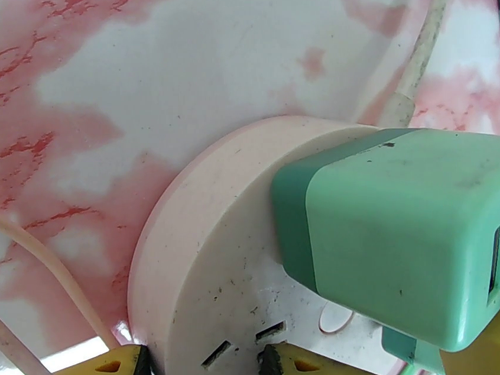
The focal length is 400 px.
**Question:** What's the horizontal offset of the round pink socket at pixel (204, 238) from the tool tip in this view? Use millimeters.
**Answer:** 5 to the right

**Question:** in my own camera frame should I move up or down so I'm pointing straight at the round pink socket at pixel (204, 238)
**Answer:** up

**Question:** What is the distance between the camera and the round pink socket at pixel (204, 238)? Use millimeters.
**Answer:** 77

